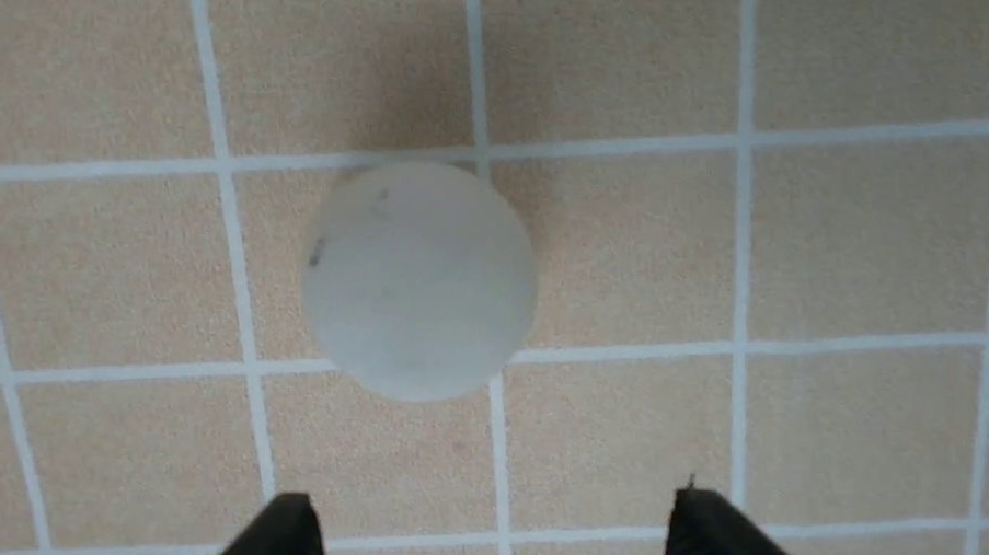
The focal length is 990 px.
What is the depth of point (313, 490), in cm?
20.5
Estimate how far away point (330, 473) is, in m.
0.203
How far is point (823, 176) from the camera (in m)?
0.185
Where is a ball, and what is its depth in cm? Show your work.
Position in the image: (420, 280)
Opposite edges: (418, 161), (418, 402)
Span in the image = 402 - 161 = 241 px
Real span ≈ 4.0 cm
Distance from the camera = focal length × real span / span in the image = 990 × 4.0 / 241 = 16.4 cm
